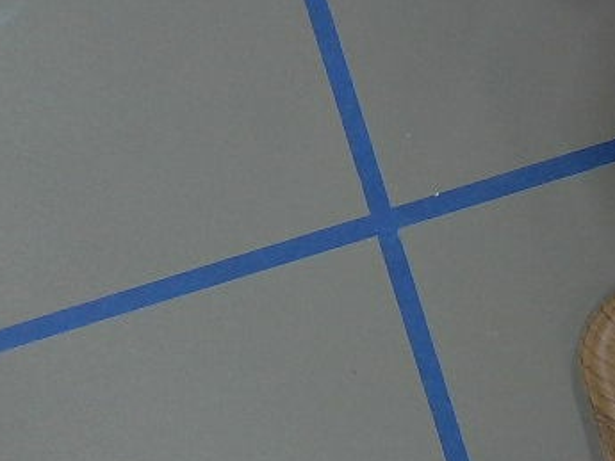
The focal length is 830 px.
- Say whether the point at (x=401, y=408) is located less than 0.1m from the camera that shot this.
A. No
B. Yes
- A
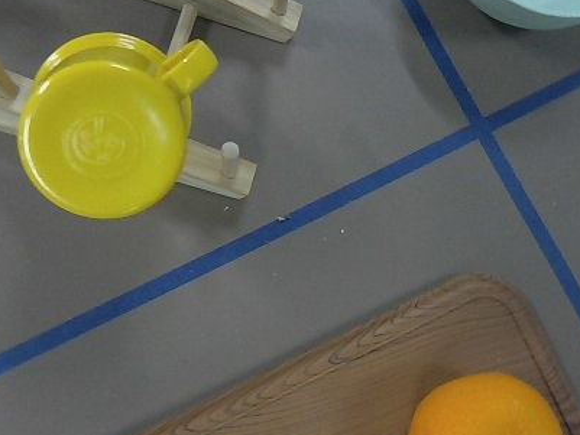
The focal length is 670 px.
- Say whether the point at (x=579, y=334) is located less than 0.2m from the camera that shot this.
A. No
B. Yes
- A
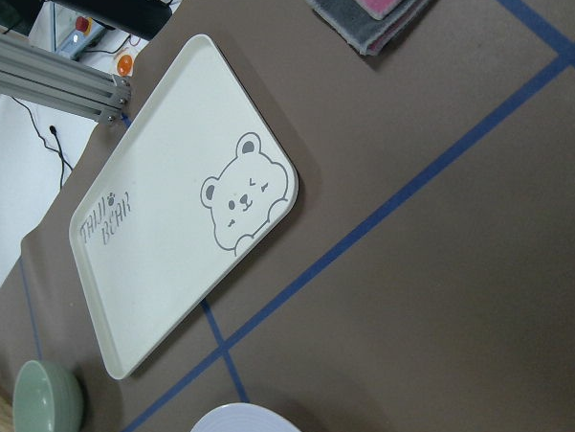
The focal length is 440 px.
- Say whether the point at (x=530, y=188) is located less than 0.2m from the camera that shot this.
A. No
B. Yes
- A
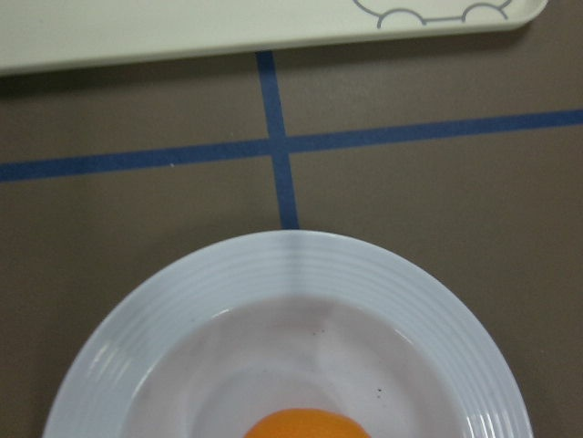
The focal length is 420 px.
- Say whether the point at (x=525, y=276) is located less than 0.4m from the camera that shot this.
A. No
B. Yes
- B
